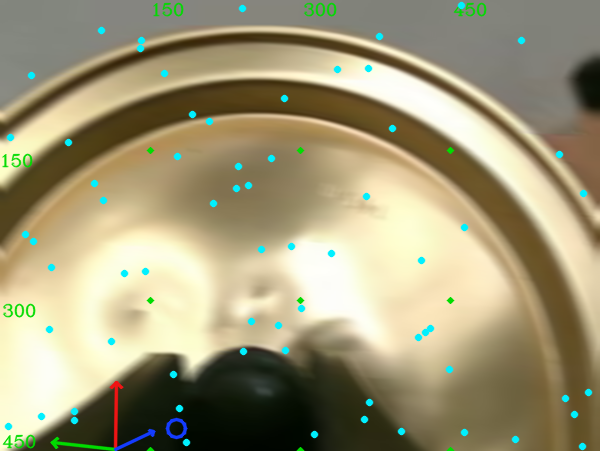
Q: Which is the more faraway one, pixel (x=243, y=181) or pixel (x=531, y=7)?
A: Pixel (x=531, y=7)
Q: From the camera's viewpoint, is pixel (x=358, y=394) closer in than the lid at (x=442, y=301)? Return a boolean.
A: True
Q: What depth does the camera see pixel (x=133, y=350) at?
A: ~14.6 cm
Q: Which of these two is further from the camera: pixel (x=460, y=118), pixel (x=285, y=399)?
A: Pixel (x=460, y=118)
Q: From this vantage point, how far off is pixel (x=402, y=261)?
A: ~15.0 cm
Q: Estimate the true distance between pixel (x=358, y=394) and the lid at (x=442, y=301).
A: ~5.3 cm
